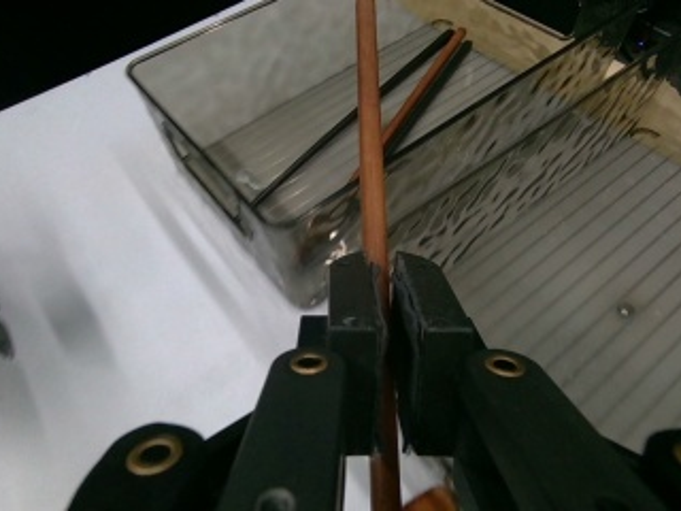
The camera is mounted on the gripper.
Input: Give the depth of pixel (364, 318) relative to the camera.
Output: 7.6 centimeters.
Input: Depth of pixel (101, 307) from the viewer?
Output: 26.0 centimeters.
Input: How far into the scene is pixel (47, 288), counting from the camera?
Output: 26.9 centimeters.
